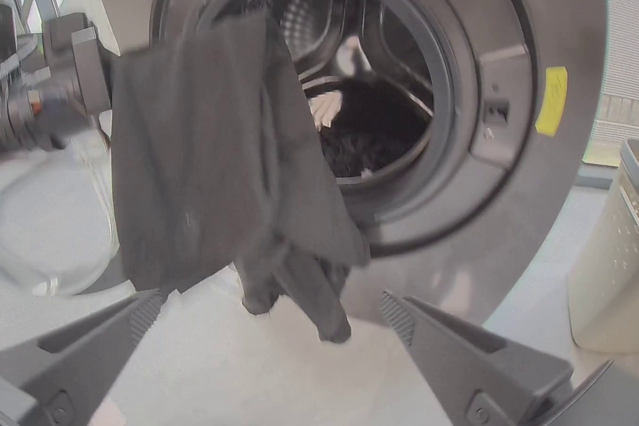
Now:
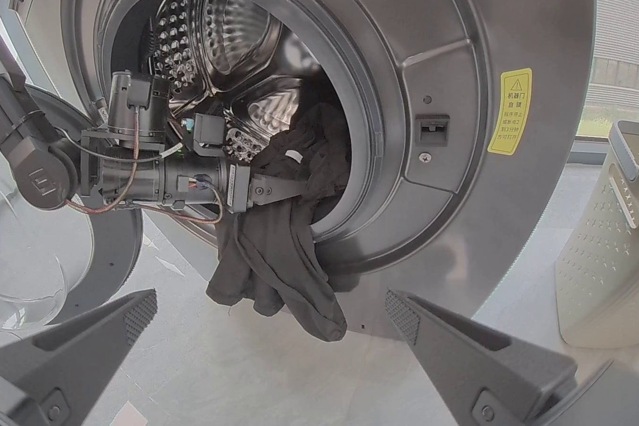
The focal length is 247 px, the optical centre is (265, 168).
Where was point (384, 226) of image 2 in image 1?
[444, 200]
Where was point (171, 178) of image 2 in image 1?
moved
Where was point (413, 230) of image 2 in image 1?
[469, 204]
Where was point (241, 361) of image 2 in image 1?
[265, 351]
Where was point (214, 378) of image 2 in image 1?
[235, 367]
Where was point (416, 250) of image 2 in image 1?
[468, 225]
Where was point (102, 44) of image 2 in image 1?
[201, 15]
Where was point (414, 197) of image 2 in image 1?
[474, 171]
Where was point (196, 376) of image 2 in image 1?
[216, 365]
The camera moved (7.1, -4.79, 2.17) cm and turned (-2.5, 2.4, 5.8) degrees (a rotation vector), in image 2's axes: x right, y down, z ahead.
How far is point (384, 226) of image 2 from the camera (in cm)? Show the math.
In image 1: (444, 200)
Lens distortion: too large to triangulate
Depth: about 21.2 cm
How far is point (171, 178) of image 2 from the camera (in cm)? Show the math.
In image 1: it moved, so can't triangulate
Depth: about 20.2 cm
